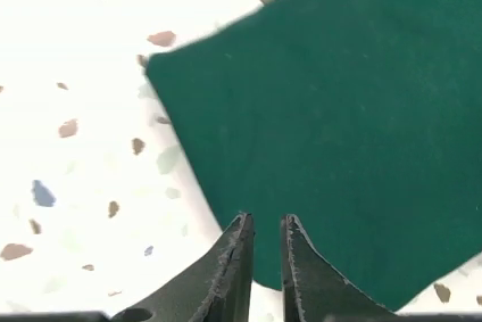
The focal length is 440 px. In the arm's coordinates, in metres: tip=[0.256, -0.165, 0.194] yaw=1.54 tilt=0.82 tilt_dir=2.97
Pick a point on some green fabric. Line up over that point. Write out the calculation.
Green fabric: pixel (392, 104)
Going straight down, the gripper lands at: (242, 176)
Gap right in the image ≈ 0.107 m
Gap up in the image ≈ 0.050 m
Image right, in the arm's axes = (cos(yaw), sin(yaw)) = (cos(1.54), sin(1.54)) = (0.031, 1.000)
Image up, in the arm's axes = (-sin(yaw), cos(yaw)) = (-1.000, 0.031)
Move = gap right × image right + gap up × image up = 0.107 × (0.031, 1.000) + 0.050 × (-1.000, 0.031) = (-0.047, 0.109) m
Target = tip + move = (0.256, -0.165) + (-0.047, 0.109) = (0.209, -0.056) m
Length of the move = √((-0.047)² + 0.109²) = 0.119 m
Lined up to begin with (within 0.02 m)? 0.119 ≥ 0.02, so no
